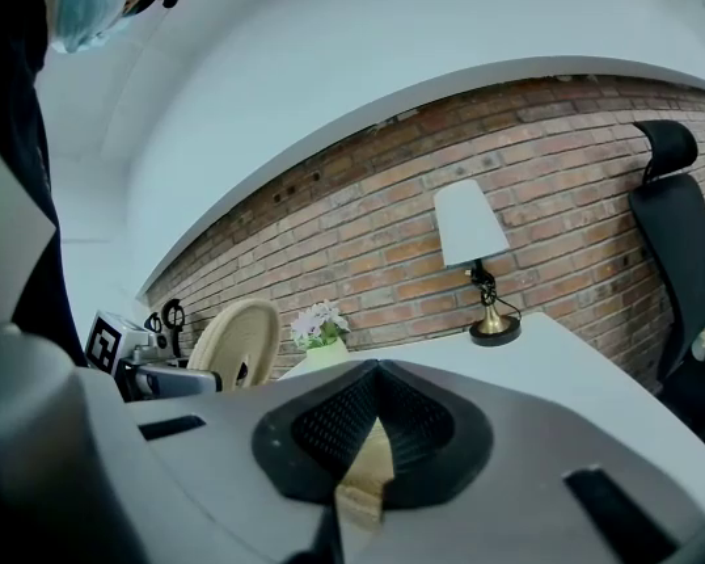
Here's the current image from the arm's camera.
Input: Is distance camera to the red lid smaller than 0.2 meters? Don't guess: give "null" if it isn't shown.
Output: null
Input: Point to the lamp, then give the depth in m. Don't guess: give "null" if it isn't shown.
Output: (472, 241), 0.367 meters
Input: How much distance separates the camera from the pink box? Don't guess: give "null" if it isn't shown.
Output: null
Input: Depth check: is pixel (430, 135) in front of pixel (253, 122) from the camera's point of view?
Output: yes
